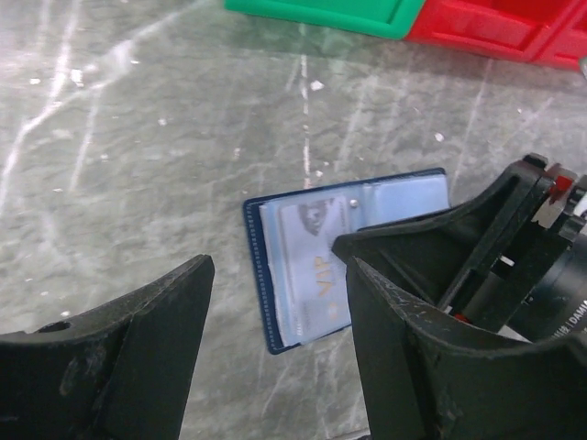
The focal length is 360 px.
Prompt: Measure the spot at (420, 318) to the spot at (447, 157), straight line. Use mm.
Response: Roughly 240 mm in a straight line.

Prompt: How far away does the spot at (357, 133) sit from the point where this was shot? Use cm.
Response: Approximately 26.0 cm.

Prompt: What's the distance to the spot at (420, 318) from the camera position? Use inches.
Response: Close to 3.3 in.

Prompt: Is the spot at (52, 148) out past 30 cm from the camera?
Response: No

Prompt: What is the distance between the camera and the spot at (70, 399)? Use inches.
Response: It's roughly 2.5 in from the lens.

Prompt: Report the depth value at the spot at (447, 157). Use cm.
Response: Close to 29.1 cm.

